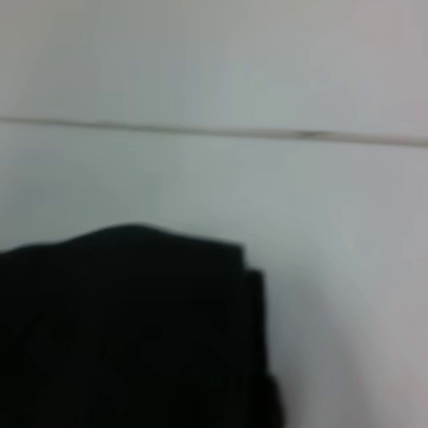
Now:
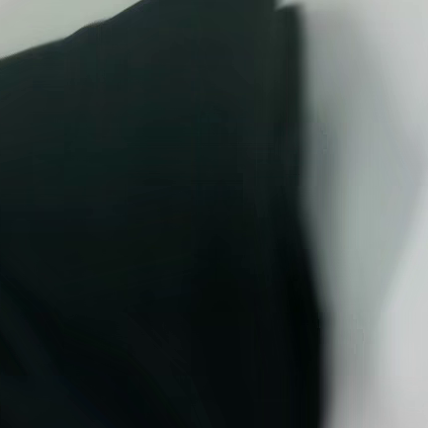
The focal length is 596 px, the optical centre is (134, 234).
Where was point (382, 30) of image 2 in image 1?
[371, 306]
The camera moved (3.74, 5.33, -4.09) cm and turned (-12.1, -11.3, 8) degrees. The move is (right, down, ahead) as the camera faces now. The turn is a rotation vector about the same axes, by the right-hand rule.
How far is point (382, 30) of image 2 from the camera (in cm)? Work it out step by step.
Match in image 1: (371, 306)
Lens distortion: small
With the camera's turn undone = (371, 306) rotated by (12.1, 11.3, -8) degrees = (521, 134)
Shift in x = 521 - 382 = 139 px
Pixels from centre = 521 - 134 = 387 px
Depth = (focal length * move right - pixels from centre * move ahead) / shift = (596 * 3.74 - 387 * (-4.09)) / 139 = (2229.04 - (-1582.83)) / 139 = 3811.87 / 139 = 27.4 cm
